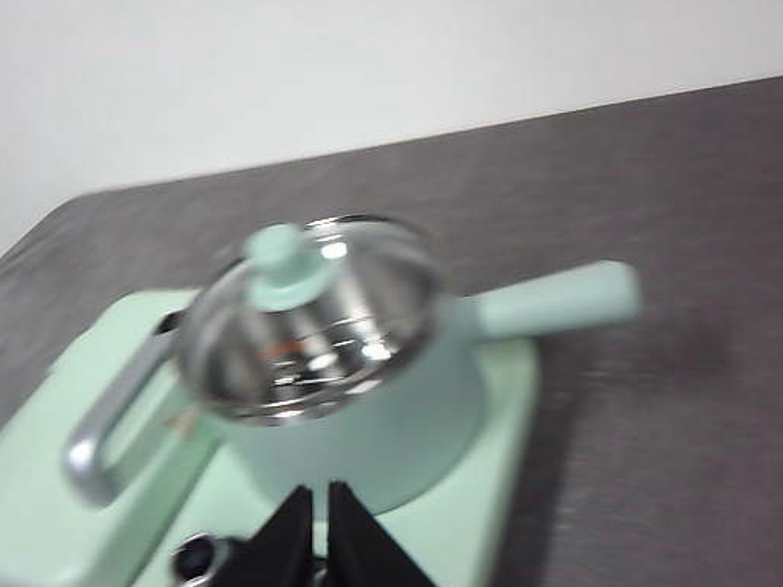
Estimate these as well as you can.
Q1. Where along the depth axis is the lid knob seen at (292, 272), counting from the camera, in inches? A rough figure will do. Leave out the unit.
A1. 13

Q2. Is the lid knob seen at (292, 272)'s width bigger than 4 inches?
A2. No

